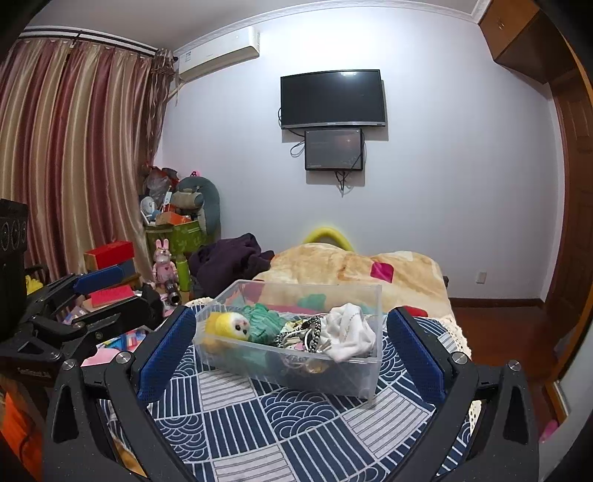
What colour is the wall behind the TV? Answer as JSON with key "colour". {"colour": "white"}
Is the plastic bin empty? No, the bin has several items in it.
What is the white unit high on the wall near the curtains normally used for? It is normally used for cooling or heating the air in a room.
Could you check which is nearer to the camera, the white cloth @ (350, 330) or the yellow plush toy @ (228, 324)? The white cloth
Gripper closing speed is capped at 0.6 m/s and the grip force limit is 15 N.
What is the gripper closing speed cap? The gripper closing speed is capped at 0.6 m/s.
